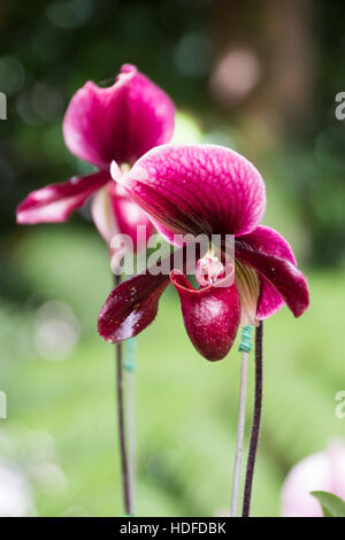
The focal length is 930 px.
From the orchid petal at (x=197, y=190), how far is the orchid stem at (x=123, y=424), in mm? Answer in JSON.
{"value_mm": 121}
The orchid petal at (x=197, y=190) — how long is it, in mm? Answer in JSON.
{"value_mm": 62}
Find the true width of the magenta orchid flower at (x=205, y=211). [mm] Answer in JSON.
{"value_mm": 88}
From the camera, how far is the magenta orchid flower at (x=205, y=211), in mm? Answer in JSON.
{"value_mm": 393}
